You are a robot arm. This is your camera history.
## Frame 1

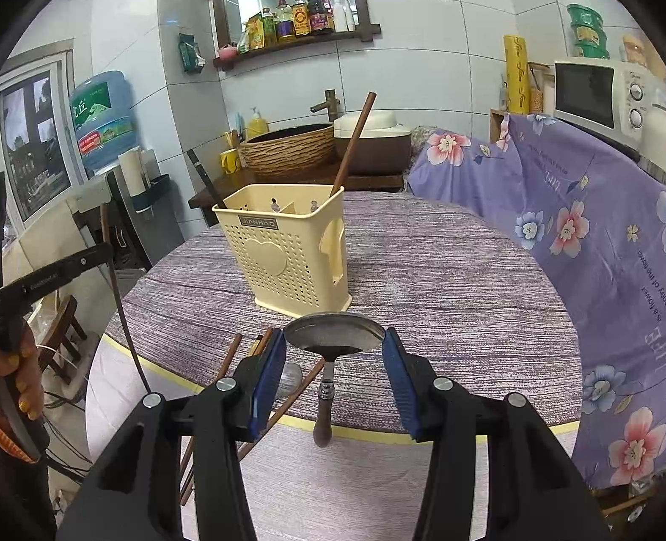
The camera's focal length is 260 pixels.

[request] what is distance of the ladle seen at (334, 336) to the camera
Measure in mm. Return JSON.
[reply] {"estimate_mm": 121}
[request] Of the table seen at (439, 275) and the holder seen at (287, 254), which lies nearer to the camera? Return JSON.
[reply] {"estimate": "holder"}
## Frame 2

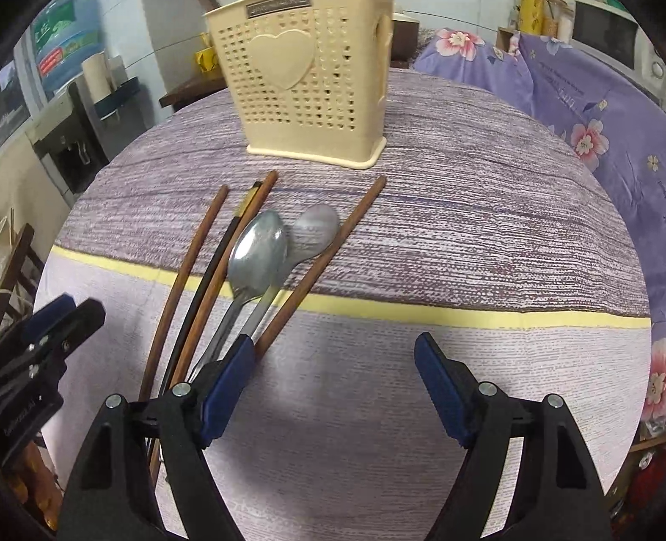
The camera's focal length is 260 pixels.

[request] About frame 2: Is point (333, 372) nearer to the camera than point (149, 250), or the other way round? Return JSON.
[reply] {"estimate": "point (333, 372)"}
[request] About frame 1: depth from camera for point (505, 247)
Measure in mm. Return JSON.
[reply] {"estimate_mm": 374}
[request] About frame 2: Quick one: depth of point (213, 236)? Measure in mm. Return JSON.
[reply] {"estimate_mm": 176}
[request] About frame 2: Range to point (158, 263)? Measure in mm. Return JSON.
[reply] {"estimate_mm": 166}
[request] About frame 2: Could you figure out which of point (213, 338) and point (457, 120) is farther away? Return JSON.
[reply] {"estimate": "point (457, 120)"}
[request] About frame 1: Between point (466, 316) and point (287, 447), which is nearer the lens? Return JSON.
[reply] {"estimate": "point (287, 447)"}
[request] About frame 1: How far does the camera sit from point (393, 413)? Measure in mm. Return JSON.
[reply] {"estimate_mm": 216}
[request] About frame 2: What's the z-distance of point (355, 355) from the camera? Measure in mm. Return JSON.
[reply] {"estimate_mm": 123}
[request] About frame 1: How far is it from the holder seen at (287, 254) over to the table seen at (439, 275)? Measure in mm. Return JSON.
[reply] {"estimate_mm": 225}
